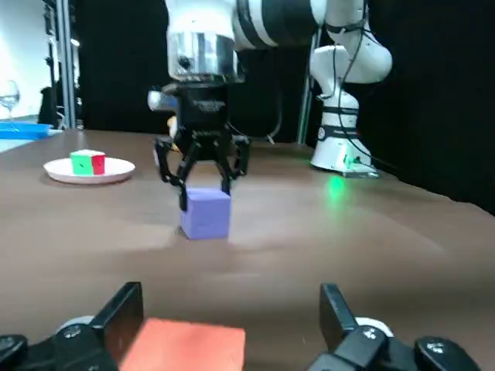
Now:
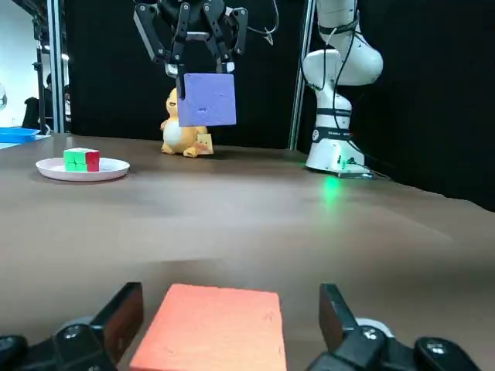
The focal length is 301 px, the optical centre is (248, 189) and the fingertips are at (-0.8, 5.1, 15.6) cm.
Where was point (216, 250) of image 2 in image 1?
[218, 254]
